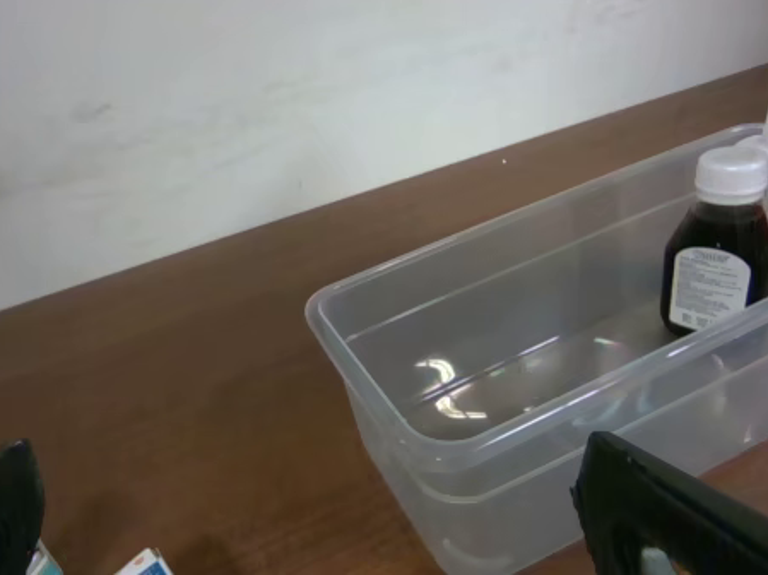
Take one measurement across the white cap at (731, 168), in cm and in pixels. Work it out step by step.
Real size ~ 2.9 cm
Edges: (731, 148), (731, 204)
Size in pixels = 204 - 148 = 56 px
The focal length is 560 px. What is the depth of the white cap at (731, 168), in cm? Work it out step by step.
Distance from the camera = focal length * real size / size in pixels = 560 * 2.9 / 56 = 29.0 cm
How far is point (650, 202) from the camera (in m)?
0.344
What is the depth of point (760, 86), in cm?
67.1
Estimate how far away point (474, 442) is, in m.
0.189
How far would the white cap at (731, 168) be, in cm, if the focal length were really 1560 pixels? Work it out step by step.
Distance from the camera = focal length * real size / size in pixels = 1560 * 2.9 / 56 = 80.8 cm
